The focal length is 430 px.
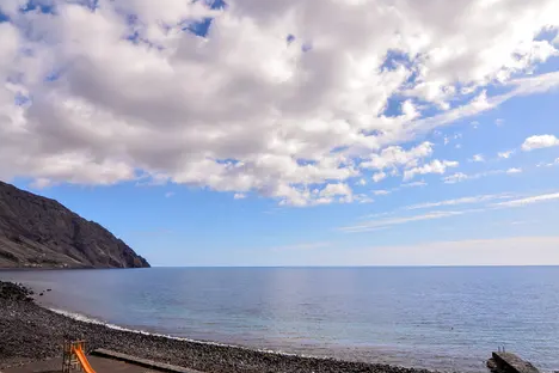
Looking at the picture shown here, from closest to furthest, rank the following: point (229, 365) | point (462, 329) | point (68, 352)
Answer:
point (68, 352), point (229, 365), point (462, 329)

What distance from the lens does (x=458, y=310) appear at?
5985cm

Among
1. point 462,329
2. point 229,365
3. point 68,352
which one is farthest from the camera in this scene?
point 462,329

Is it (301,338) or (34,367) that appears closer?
(34,367)

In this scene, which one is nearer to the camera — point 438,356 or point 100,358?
point 100,358

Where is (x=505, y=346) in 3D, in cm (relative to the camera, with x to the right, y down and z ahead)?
(1770, 1251, 3281)

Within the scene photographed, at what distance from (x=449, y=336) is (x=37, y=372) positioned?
107 feet

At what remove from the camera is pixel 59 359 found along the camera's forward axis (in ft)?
55.5

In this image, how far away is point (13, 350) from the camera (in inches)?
787

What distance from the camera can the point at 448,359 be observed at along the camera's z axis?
27456mm

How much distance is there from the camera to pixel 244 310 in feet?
189

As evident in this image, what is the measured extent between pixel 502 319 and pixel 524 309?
49.6 ft

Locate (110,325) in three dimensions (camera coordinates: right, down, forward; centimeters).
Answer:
(-1640, 1359, 4151)

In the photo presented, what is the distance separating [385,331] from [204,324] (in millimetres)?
18210

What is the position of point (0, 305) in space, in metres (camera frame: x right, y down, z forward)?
(-29.23, 12.54, 45.07)

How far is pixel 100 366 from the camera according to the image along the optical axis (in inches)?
628

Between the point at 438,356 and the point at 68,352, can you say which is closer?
the point at 68,352

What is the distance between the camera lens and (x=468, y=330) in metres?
40.5

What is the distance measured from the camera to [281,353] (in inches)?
1081

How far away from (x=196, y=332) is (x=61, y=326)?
11.2 meters

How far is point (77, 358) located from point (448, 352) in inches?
979

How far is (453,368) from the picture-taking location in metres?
24.6

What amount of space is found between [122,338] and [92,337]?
1.86 meters
